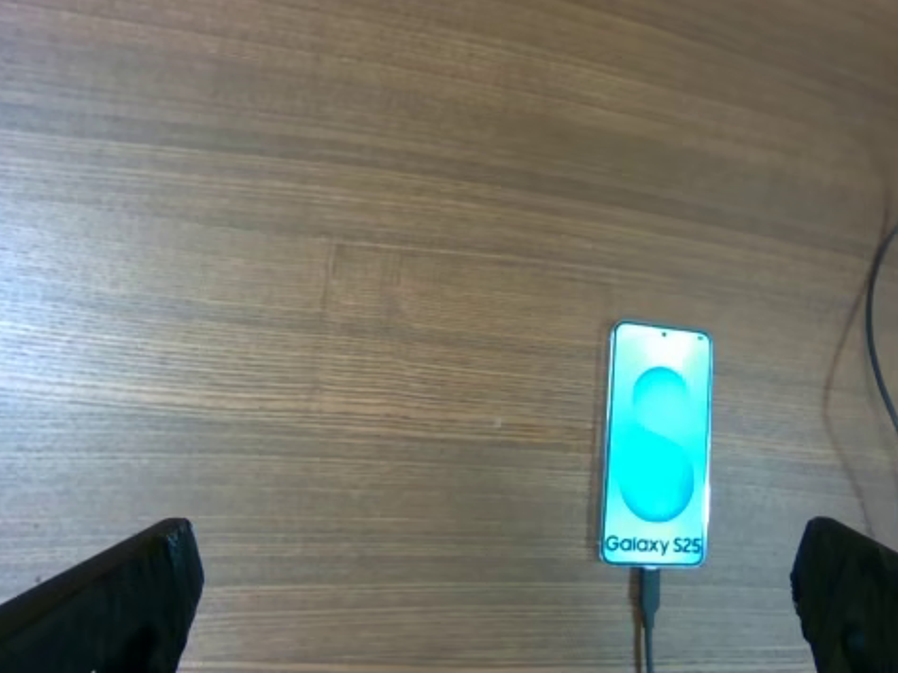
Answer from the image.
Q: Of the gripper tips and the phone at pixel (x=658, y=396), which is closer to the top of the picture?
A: The phone at pixel (x=658, y=396)
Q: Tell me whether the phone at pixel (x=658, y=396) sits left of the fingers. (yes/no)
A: No
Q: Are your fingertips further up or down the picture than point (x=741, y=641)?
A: Up
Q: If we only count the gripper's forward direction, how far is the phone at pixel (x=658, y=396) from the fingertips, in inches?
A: Around 10.0 in
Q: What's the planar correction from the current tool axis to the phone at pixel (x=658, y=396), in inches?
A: Right 3.8 in, down 5.1 in
